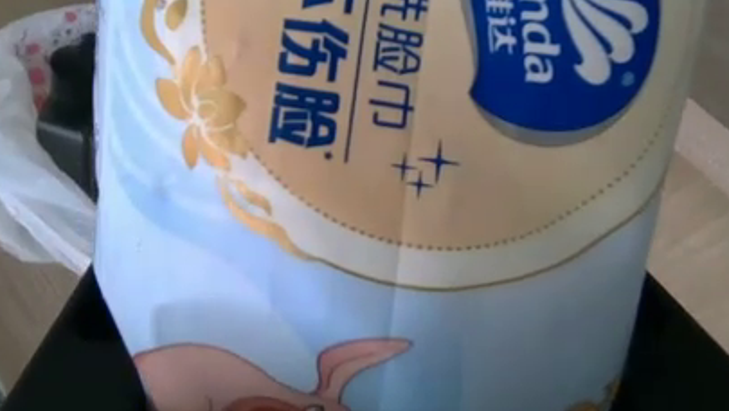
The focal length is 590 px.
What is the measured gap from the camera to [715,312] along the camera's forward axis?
0.513m

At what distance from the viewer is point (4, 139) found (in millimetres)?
341

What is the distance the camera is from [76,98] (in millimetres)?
364

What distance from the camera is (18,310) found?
1.251 feet

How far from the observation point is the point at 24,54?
43.1cm

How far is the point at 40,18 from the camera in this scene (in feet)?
1.448

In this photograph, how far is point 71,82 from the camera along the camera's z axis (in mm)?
359

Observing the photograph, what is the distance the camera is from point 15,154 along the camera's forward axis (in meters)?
0.341

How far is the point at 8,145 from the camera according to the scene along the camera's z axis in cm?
34.1
